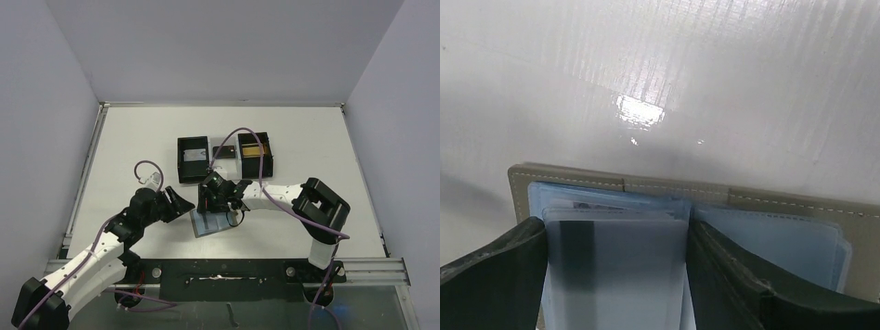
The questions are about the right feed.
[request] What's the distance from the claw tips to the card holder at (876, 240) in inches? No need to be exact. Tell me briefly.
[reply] Close to 4 inches.
